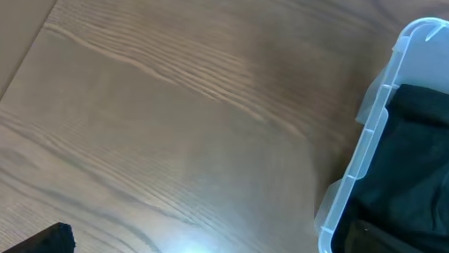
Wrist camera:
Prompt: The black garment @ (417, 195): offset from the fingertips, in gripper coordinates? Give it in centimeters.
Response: 25.5 cm right, 14.0 cm down and 20.1 cm forward

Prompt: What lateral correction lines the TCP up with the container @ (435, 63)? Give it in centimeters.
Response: 28.6 cm right

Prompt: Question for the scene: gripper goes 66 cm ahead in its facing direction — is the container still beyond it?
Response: no

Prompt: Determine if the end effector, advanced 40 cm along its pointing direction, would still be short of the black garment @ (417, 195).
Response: no

